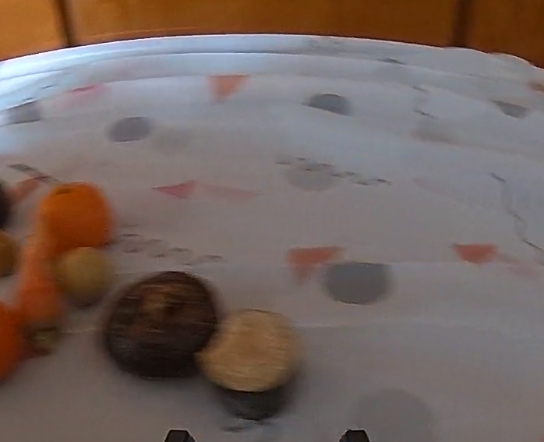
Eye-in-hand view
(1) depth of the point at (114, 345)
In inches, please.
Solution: It's about 6.4 in away.
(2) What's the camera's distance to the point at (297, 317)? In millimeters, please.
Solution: It's 192 mm away.
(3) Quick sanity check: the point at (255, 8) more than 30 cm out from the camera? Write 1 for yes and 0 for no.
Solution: 1
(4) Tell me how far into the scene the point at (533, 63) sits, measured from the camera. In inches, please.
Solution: Somewhere near 16.5 in.
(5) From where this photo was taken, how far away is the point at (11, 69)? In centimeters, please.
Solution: 42.8 cm or so.
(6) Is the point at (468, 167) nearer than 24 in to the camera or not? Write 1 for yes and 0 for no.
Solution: 1
